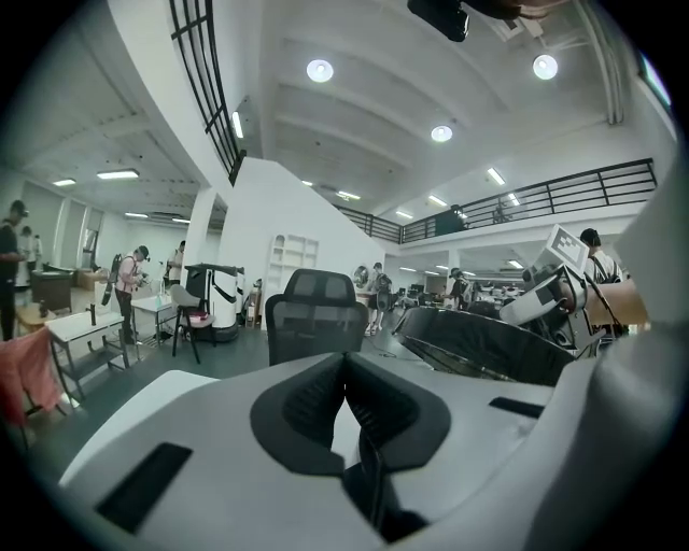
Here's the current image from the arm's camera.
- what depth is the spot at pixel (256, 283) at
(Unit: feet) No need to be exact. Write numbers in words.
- Ten feet
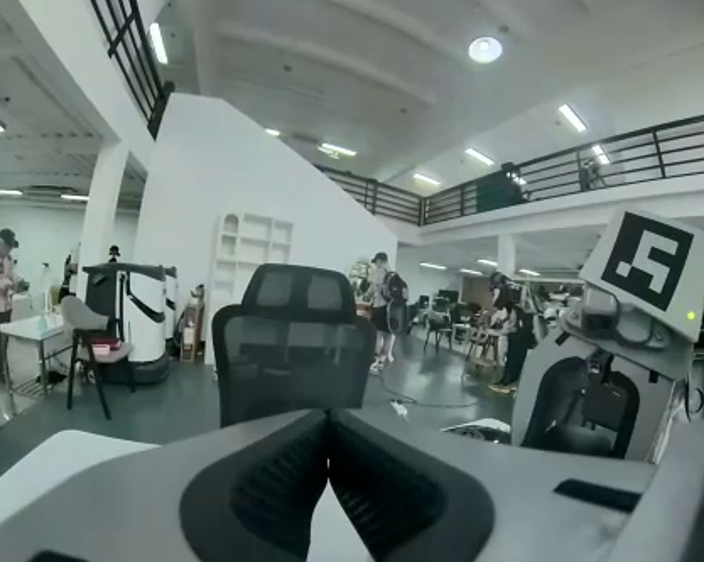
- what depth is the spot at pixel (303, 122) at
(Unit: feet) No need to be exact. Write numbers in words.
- Twenty-three feet
